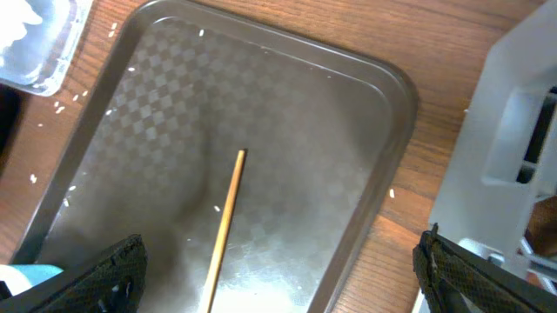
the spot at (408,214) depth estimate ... 0.222 m.
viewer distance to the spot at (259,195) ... 0.248 m.
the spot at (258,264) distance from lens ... 0.240 m.
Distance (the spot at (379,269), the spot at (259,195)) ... 0.114 m.
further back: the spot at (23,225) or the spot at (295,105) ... The spot at (23,225).
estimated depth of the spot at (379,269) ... 0.221 m.
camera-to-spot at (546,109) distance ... 0.197 m.
